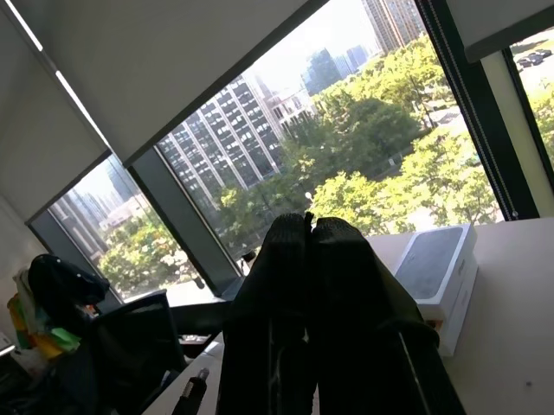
From the spot at x=465, y=280, how far is the spot at x=535, y=103?
1: 97.4 cm 2: 179.0 cm 3: 329.3 cm 4: 52.9 cm
Answer:
4
How far back from the lens is the spot at x=467, y=28?
1: 91.8 cm 2: 43.0 cm 3: 29.5 cm 4: 62.8 cm
Answer:
4
how much farther is the spot at x=427, y=257 compared to the spot at x=442, y=335
1: 6.6 cm 2: 9.5 cm
Answer:
2
